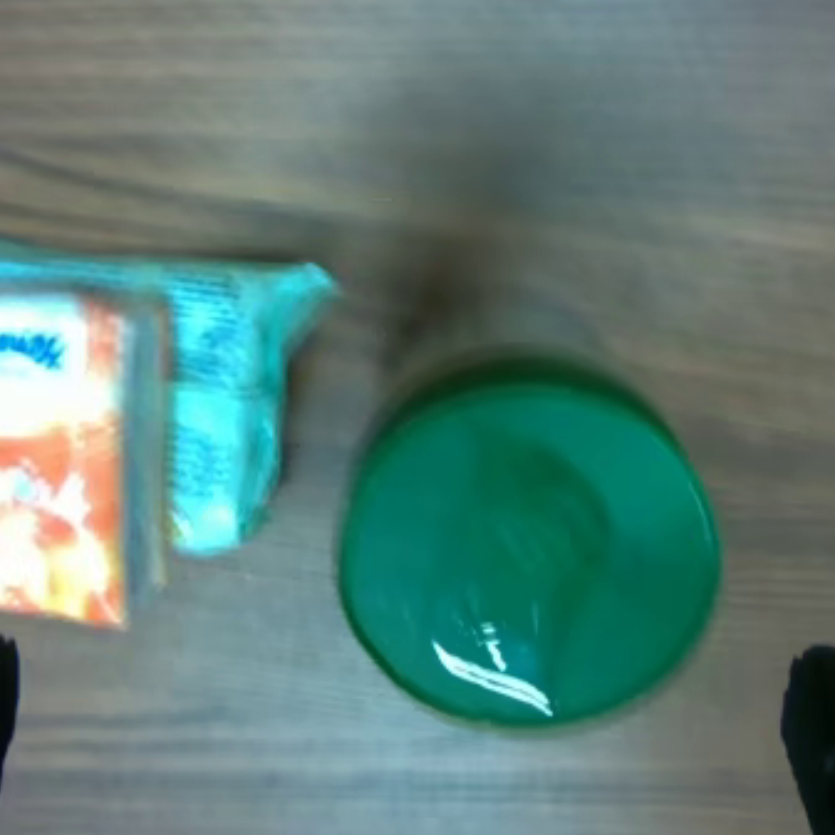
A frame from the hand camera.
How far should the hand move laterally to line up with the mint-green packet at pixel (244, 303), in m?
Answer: 0.038 m to the left
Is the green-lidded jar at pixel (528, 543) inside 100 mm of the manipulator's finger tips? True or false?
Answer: true
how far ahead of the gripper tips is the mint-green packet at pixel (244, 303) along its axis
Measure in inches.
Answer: 4.2 in
